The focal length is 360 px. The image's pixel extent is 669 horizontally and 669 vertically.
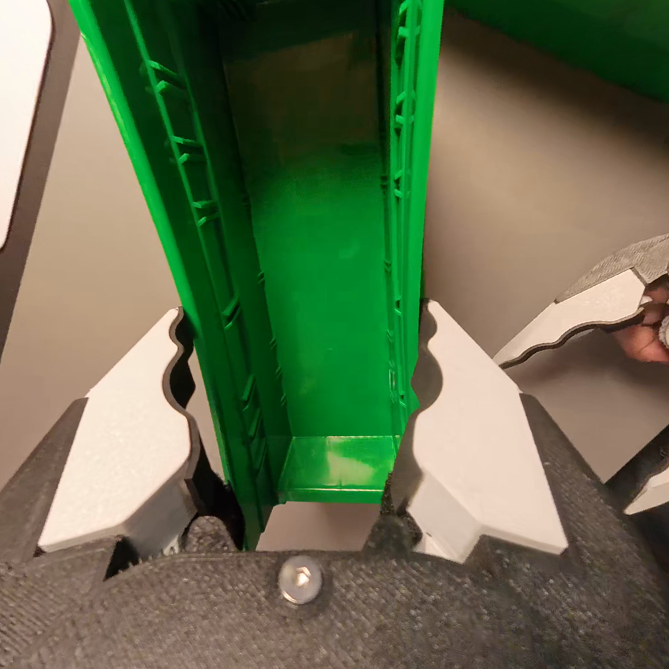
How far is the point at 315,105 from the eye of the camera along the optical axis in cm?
17.8

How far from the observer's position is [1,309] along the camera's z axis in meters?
0.322

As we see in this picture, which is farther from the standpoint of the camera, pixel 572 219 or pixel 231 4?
pixel 572 219

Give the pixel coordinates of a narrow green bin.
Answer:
[315,281]

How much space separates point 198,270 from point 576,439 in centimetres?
35.1

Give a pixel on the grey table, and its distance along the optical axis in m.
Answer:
(81, 235), 0.301 m

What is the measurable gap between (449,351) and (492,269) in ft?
0.727

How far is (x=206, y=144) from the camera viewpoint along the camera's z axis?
154mm

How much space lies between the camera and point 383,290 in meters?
0.211

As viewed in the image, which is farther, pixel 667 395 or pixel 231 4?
pixel 667 395

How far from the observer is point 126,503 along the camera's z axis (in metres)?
0.060

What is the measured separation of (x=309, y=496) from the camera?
235mm

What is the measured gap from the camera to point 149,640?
0.138 ft

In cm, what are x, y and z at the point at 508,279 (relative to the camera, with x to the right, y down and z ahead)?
(13.5, -4.3, 30.1)

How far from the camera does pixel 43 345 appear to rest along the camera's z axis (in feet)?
1.088

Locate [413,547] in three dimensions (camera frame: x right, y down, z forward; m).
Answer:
(0.015, 0.043, 0.073)

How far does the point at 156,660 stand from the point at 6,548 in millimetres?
34

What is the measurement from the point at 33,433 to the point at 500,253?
19.61 inches

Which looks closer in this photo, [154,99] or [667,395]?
[154,99]
